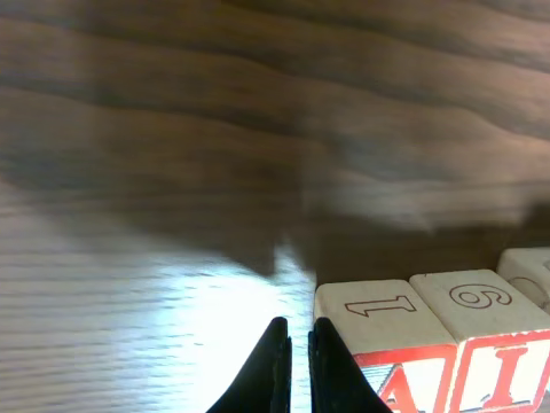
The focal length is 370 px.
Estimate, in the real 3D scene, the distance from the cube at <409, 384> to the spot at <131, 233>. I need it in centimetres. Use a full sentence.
The distance of the cube at <409, 384> from the spot at <131, 233> is about 8.1 cm.
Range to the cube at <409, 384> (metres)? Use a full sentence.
The cube at <409, 384> lies at roughly 0.090 m from the camera.
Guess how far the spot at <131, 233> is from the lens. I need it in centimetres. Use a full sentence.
The depth of the spot at <131, 233> is 9.9 cm.
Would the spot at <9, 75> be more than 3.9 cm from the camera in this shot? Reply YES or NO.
YES
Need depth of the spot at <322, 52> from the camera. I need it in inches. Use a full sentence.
The range from the camera to the spot at <322, 52> is 3.5 in.
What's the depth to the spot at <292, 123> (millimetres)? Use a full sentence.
Looking through the camera, the spot at <292, 123> is about 94 mm away.
